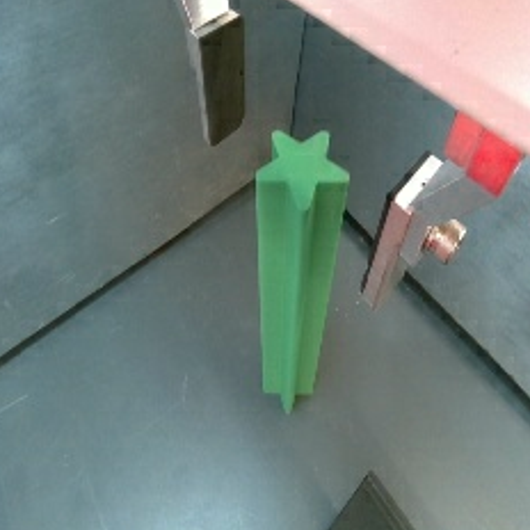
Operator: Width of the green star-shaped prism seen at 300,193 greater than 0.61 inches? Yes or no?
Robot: yes
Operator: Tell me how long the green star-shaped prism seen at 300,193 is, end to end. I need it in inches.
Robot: Roughly 5.4 inches.
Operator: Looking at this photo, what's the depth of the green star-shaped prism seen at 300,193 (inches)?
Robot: It's 5.5 inches away.
